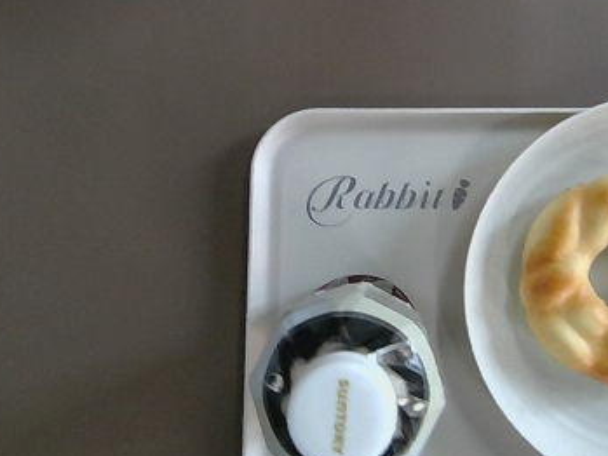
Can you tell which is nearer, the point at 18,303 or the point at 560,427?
the point at 560,427

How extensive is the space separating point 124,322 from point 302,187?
12.1 centimetres

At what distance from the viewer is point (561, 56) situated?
0.43 meters

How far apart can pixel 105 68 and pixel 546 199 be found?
0.827 ft

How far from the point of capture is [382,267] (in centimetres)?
43.3

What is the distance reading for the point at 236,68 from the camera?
44.5cm

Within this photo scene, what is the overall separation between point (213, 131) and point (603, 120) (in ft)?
0.68

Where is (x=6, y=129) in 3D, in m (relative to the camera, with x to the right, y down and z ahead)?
(-0.167, -0.056, 0.457)

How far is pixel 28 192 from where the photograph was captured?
454 mm

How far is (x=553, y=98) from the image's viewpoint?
1.397 feet

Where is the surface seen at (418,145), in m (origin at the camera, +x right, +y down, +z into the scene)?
(0.062, -0.045, 0.432)

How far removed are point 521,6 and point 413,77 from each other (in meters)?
0.07

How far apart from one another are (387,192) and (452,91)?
0.07m

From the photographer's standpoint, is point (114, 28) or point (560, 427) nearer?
point (560, 427)

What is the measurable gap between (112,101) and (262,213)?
0.11 metres

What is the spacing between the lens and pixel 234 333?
0.44m

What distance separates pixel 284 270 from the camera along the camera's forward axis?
0.44 metres

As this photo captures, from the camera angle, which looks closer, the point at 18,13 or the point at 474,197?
the point at 474,197

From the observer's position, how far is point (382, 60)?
1.433 feet

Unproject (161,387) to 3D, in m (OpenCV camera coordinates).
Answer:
(-0.076, 0.085, 0.443)

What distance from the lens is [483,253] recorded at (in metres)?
0.41
